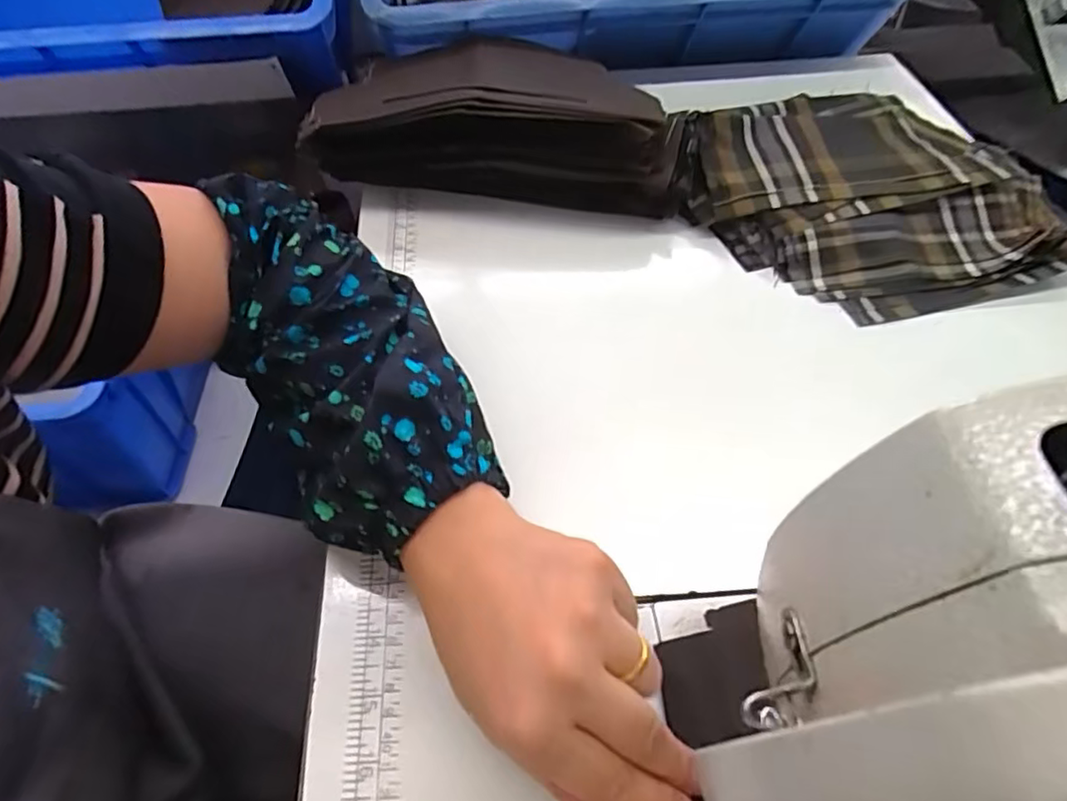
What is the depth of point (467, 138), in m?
0.463
